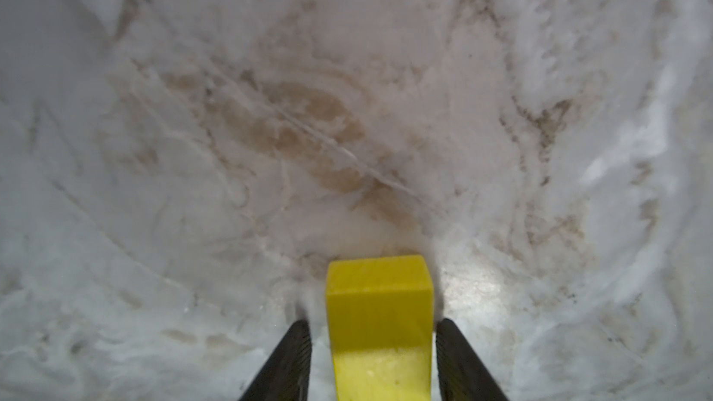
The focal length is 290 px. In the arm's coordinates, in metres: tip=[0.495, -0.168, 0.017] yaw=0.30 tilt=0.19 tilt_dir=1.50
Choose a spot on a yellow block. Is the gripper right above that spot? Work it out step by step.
Yellow block: at (378, 290)
Where the gripper would land: (374, 333)
Error right in the image ~ 0.000 m
Error up in the image ~ 0.026 m
Image right, in the arm's axes = (cos(yaw), sin(yaw)) = (cos(0.30), sin(0.30)) = (0.955, 0.296)
Image up, in the arm's axes = (-sin(yaw), cos(yaw)) = (-0.296, 0.955)
Move = error right * image right + error up * image up = 0.000 * (0.955, 0.296) + 0.026 * (-0.296, 0.955) = (-0.008, 0.025) m
Target = tip + move = (0.495, -0.168) + (-0.008, 0.025) = (0.487, -0.143) m
Length of the move = sqrt((-0.008)**2 + 0.025**2) = 0.026 m
Lined up (within 0.02 m)? 0.026 >= 0.02, so no
